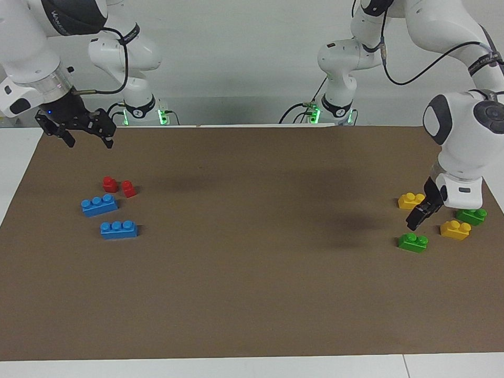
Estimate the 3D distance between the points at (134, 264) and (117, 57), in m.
0.69
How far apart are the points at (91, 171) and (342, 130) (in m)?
0.92
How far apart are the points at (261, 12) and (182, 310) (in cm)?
135.6
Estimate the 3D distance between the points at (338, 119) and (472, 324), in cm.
84.9
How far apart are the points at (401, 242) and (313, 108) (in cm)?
72.7
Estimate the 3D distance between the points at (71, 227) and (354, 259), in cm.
85.0
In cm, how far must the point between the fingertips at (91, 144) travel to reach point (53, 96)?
18.4
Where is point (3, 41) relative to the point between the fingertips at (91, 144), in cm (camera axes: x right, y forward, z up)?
0.0, -26.9, 11.2
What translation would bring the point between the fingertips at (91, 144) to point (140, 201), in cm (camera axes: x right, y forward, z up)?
1.7, 30.4, -14.1
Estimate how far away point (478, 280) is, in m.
0.91
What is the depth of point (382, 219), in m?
1.01
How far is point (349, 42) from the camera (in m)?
1.11
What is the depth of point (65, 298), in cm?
85.6
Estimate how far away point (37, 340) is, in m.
0.80
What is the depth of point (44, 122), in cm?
66.1
